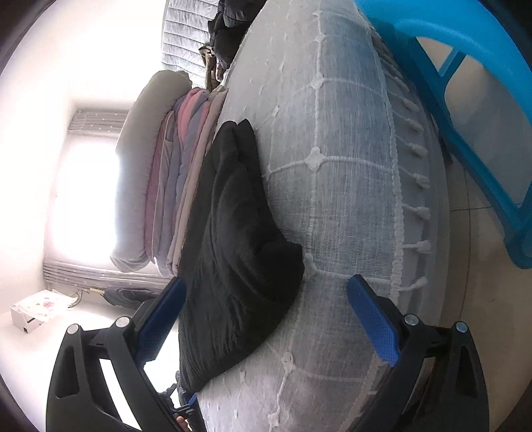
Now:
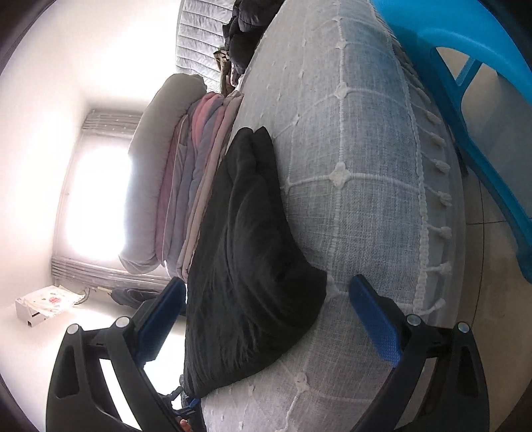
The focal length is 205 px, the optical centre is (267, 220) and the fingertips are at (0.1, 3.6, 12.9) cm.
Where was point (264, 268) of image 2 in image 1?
[243, 242]
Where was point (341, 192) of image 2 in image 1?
[316, 174]
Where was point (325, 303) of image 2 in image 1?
[305, 281]
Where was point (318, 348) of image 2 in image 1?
[301, 326]
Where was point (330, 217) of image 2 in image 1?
[306, 198]
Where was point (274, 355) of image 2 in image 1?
[260, 334]
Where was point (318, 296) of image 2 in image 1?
[296, 270]
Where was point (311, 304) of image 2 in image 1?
[290, 278]
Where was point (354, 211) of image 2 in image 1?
[329, 191]
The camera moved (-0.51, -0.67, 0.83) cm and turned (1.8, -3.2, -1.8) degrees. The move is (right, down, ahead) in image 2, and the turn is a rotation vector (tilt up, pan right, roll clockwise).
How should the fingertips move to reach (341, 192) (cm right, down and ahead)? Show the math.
In image 1: (316, 174)
Lens distortion: too large to triangulate
Depth by eye ≈ 12.5 cm
Right of the camera ≈ 4.8 cm
Down from the camera ≈ -1.8 cm
Offset = (right, down, depth) − fingertips = (4.8, -1.8, 12.5) − (0.1, 3.6, 12.9) = (4.7, -5.4, -0.4) cm
Between the fingers? no
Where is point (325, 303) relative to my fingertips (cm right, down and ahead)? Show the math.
In image 1: (305, 281)
Lens distortion: too large to triangulate
Depth by eye ≈ 12.1 cm
Right of the camera ≈ 3.8 cm
Down from the camera ≈ 5.4 cm
Offset = (right, down, depth) − fingertips = (3.8, 5.4, 12.1) − (0.1, 3.6, 12.9) = (3.7, 1.8, -0.8) cm
Between the fingers? maybe
